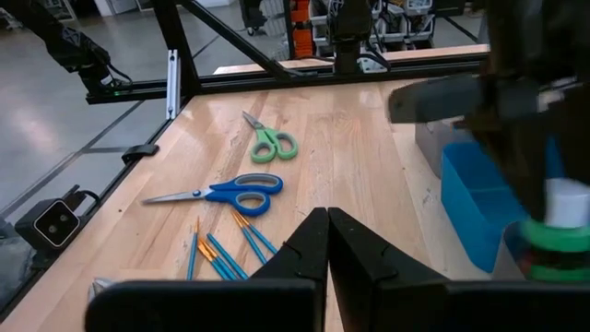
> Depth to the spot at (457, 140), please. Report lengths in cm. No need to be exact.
33cm.
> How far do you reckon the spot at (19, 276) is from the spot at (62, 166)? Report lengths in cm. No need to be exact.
218cm.
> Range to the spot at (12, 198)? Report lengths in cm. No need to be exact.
185cm.
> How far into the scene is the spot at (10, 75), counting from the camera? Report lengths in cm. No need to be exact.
401cm.
